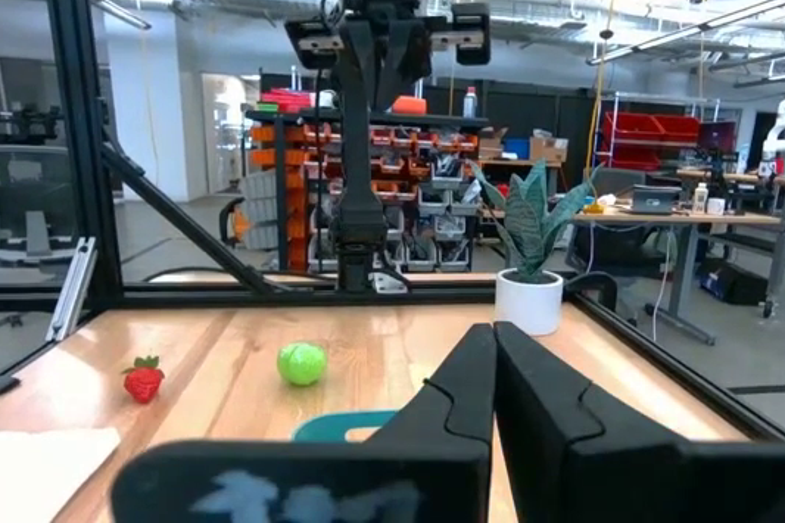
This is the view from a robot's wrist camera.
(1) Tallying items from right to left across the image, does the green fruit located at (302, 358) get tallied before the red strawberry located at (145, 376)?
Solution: Yes.
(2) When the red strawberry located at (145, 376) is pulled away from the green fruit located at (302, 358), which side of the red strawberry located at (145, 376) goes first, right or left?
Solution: Left.
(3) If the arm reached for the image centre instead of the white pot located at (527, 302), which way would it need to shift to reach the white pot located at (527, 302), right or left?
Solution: Right.
